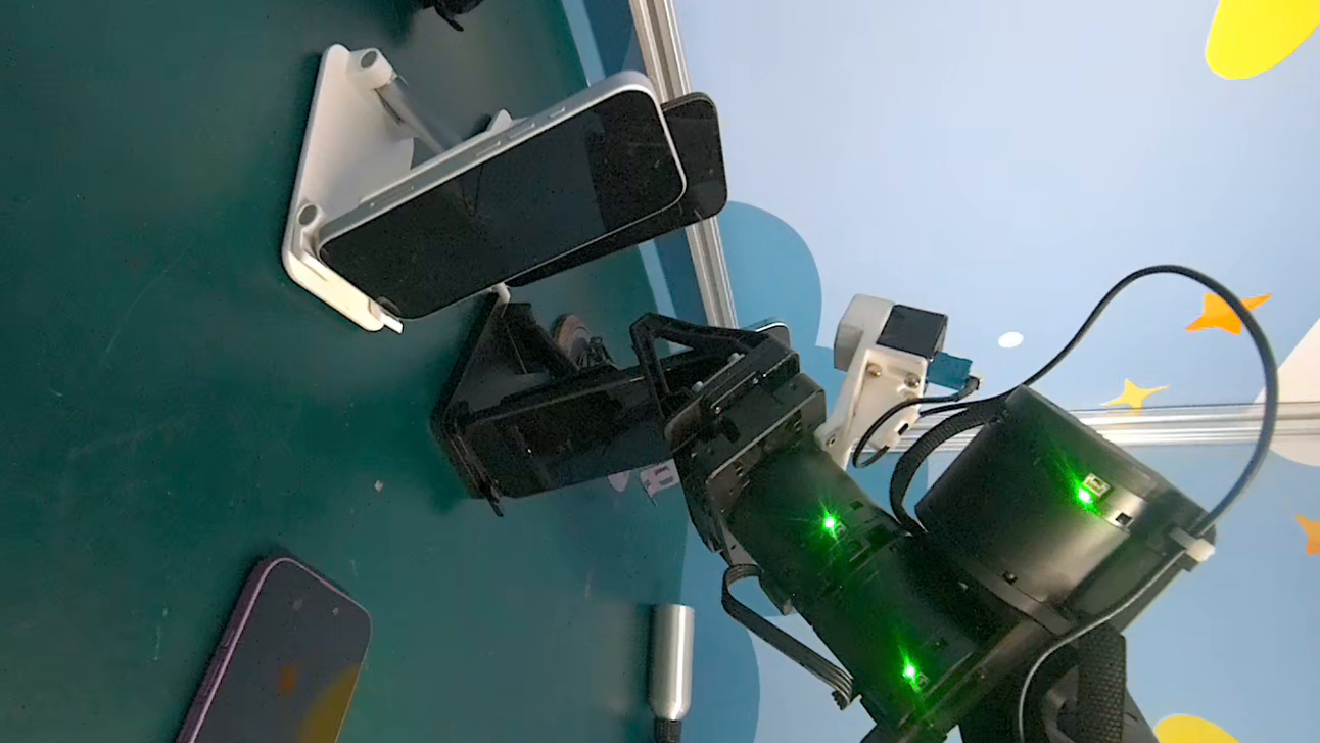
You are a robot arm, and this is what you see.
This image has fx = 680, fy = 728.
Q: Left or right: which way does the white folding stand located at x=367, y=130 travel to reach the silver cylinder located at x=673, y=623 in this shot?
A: right
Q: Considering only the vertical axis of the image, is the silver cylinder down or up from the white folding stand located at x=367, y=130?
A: down
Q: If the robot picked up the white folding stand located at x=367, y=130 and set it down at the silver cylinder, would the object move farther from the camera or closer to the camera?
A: farther
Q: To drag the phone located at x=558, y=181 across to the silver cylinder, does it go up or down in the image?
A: down
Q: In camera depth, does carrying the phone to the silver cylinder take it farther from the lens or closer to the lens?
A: farther
